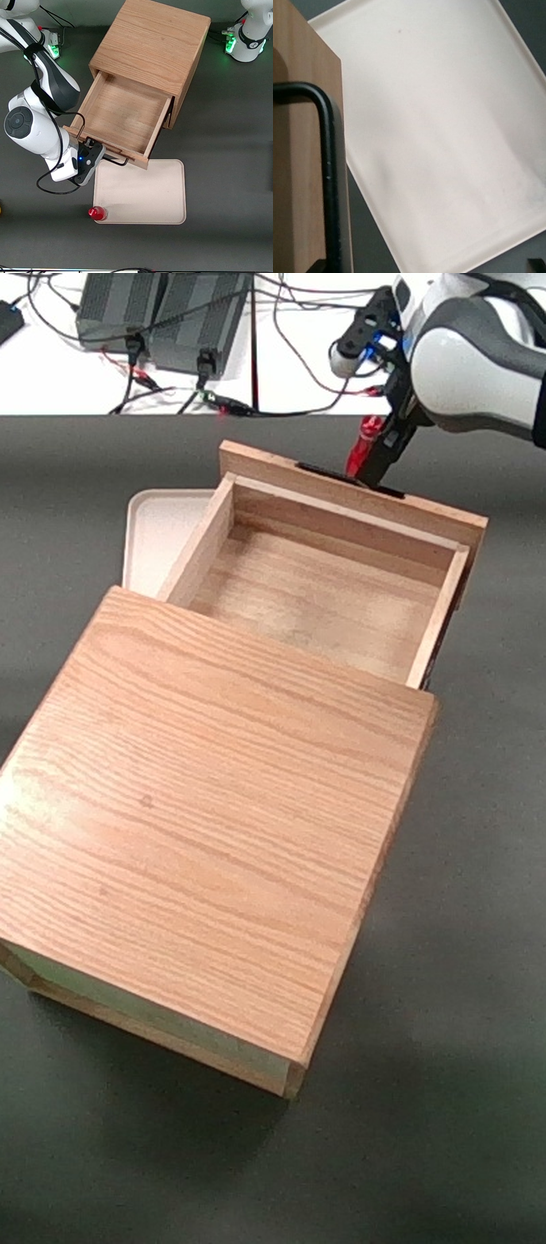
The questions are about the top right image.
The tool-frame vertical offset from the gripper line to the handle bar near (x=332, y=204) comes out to 0.03 m up.
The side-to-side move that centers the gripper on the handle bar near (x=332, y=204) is 0.04 m to the left.
